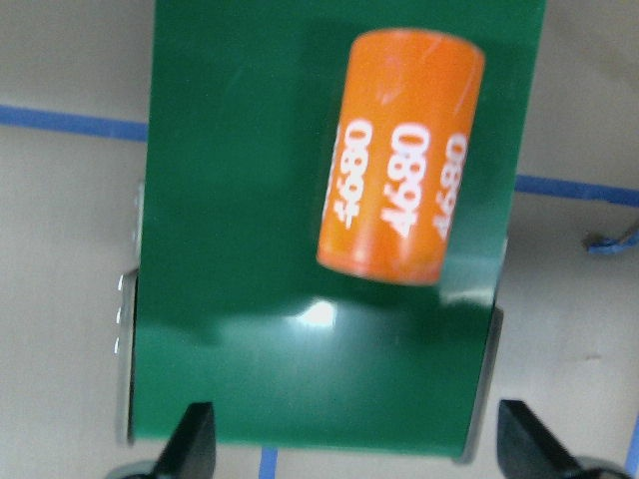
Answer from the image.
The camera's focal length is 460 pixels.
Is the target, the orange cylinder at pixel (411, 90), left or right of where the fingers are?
right
